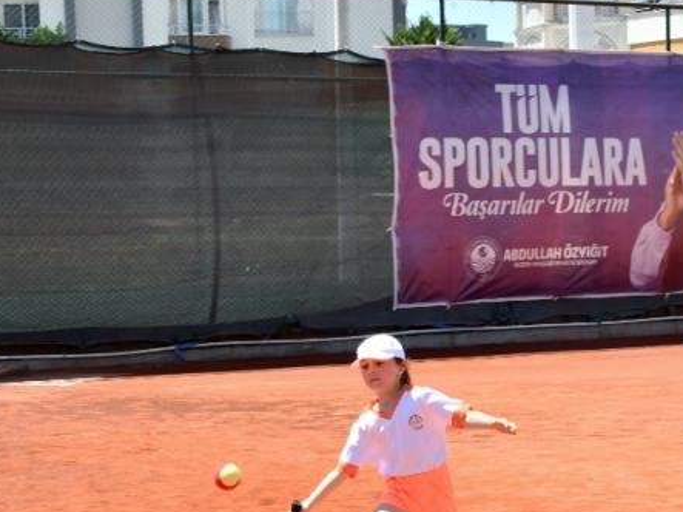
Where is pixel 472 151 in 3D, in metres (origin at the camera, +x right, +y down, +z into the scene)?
(1.26, -1.01, 16.72)

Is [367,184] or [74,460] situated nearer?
[74,460]

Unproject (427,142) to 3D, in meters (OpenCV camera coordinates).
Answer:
(0.82, -1.08, 16.50)

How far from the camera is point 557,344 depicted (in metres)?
16.9

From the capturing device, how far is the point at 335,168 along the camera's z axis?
53.0 feet

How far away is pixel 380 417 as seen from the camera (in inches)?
251

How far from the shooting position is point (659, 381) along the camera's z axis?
13872 mm

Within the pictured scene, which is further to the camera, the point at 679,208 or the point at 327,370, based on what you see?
the point at 679,208

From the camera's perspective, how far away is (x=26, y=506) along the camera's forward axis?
9080mm

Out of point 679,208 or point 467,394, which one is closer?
point 467,394

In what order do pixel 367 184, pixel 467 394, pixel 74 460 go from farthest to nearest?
pixel 367 184, pixel 467 394, pixel 74 460

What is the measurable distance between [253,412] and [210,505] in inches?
133

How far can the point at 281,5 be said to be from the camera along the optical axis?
5502cm

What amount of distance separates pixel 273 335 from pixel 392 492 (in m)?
9.60

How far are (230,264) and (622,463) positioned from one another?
6.43 m

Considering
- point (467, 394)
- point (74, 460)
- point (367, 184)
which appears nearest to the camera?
point (74, 460)

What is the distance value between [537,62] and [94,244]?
4759mm

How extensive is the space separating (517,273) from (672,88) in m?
2.67

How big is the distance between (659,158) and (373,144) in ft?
10.6

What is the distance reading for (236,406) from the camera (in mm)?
12746

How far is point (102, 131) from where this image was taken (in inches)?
602

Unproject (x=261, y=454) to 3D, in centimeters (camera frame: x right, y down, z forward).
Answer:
(-47, 119, 1051)

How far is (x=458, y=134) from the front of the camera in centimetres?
1665
